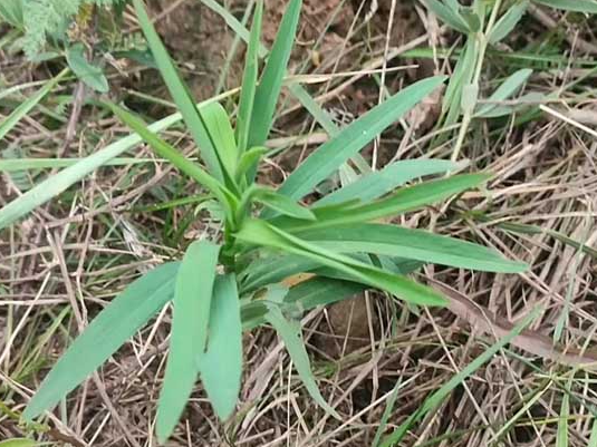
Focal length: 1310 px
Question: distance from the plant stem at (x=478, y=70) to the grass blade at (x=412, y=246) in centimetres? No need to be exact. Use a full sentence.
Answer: distance from the plant stem at (x=478, y=70) to the grass blade at (x=412, y=246) is roughly 16 cm

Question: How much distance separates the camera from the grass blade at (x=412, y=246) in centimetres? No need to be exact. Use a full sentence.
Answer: Along the camera's viewing axis, the grass blade at (x=412, y=246) is 53 cm out.

